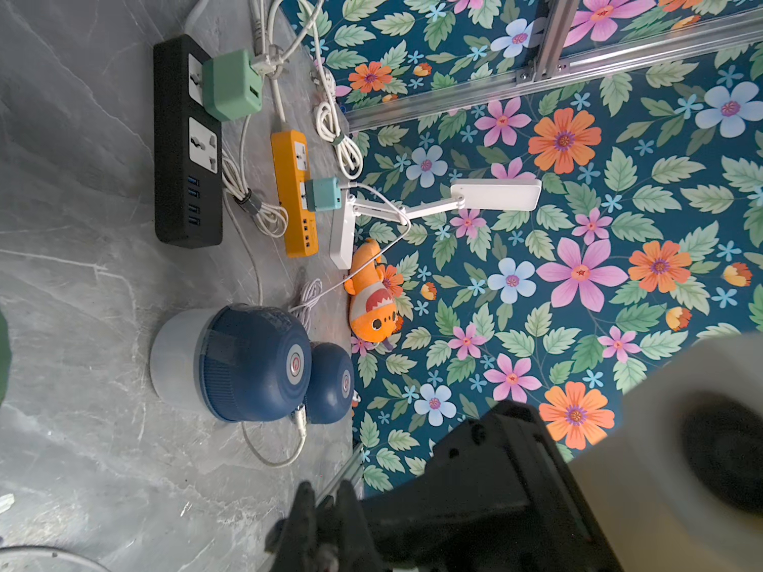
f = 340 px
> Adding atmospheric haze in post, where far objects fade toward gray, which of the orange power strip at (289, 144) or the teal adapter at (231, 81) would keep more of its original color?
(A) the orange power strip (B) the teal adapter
B
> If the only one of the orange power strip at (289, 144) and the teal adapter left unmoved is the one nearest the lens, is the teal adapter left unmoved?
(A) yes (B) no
A
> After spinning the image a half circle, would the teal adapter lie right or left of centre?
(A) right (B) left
A
